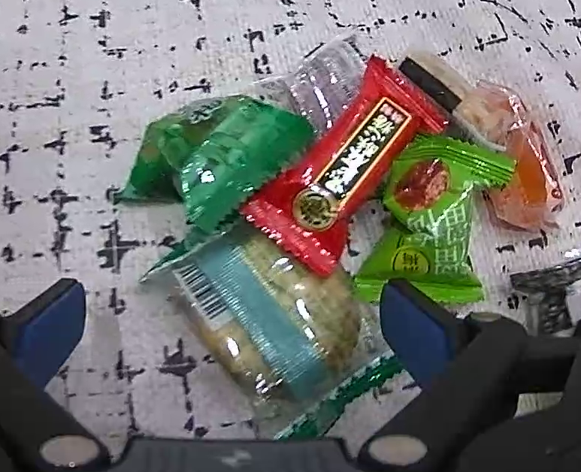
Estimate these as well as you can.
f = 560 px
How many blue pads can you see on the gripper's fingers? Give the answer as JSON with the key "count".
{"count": 2}
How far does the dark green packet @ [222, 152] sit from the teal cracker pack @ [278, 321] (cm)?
Approximately 5.2 centimetres.
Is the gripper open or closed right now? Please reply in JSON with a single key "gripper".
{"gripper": "open"}
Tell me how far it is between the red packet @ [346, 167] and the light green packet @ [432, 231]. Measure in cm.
Approximately 3.3 centimetres.
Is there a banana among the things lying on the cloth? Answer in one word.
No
